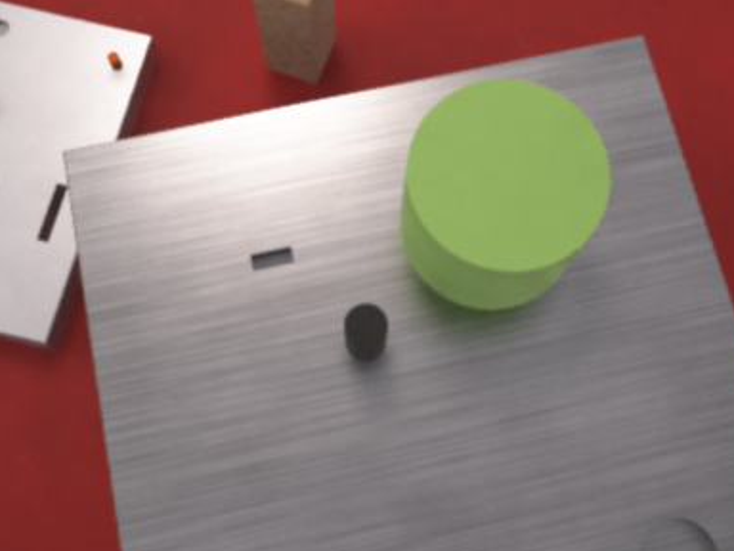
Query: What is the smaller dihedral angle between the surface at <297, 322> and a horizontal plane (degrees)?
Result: 0 degrees.
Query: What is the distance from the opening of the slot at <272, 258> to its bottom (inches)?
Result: 0.2 inches.
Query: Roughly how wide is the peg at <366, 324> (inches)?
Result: 0.5 inches.
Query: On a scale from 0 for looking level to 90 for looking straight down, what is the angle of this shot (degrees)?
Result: 76 degrees.
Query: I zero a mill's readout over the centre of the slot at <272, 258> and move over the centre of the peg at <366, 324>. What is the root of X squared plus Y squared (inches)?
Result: 1.4 inches.
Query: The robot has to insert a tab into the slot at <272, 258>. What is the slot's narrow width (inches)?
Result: 0.2 inches.
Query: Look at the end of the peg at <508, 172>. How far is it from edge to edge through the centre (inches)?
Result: 2.0 inches.
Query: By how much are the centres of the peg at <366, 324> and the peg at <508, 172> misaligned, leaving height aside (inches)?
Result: 1.9 inches.
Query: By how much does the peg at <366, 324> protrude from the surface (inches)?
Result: 0.9 inches.
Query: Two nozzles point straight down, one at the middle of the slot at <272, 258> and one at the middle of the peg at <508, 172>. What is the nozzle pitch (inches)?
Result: 2.5 inches.
